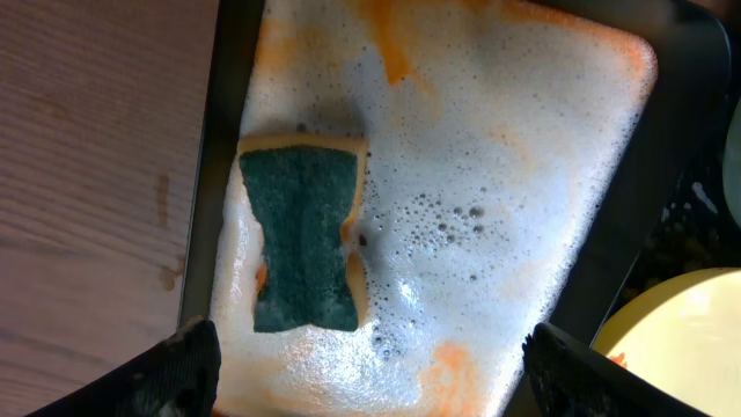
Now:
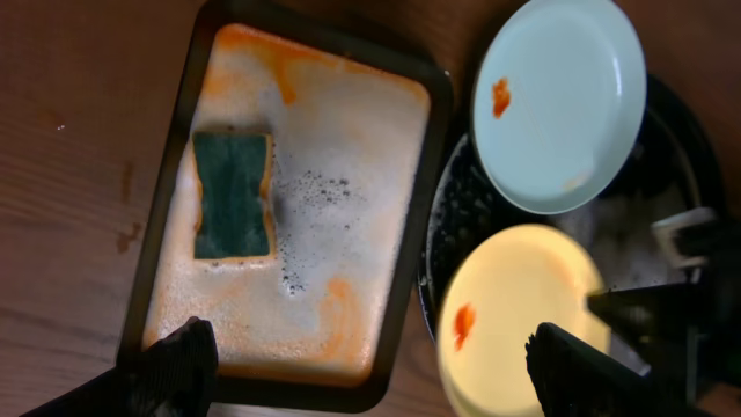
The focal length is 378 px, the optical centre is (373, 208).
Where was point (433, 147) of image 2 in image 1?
[640, 158]
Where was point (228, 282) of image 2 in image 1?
[301, 339]
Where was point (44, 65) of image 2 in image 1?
[27, 28]
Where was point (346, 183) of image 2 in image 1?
[480, 214]
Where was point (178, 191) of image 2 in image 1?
[229, 224]
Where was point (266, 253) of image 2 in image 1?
[353, 327]
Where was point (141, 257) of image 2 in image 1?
[189, 305]
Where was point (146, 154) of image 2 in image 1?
[184, 164]
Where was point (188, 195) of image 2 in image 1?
[243, 229]
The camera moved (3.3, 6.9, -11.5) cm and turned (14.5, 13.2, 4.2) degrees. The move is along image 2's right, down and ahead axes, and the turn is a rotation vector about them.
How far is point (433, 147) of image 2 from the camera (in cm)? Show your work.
Match in image 1: (640, 158)
Lens distortion: small
Corrected for the turn = (640, 158) rotated by (-14.5, -13.2, -4.2) degrees = (524, 241)
Disparity in y = 241 - 147 = 94 px
Pixels from centre = 241 - 208 = 33 px
Depth = (focal length * move down - pixels from centre * move ahead) / disparity = (378 * 6.9 - 33 * (-11.5)) / 94 = (2608.2 - (-379.5)) / 94 = 2987.7 / 94 = 31.8 cm
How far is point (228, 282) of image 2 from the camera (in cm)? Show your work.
Match in image 1: (301, 339)
Lens distortion: small
Corrected for the turn = (301, 339) rotated by (-14.5, -13.2, -4.2) degrees = (203, 486)
Disparity in y = 486 - 282 = 204 px
Pixels from centre = 486 - 208 = 278 px
Depth = (focal length * move down - pixels from centre * move ahead) / disparity = (378 * 6.9 - 278 * (-11.5)) / 204 = (2608.2 - (-3197)) / 204 = 5805.2 / 204 = 28.5 cm
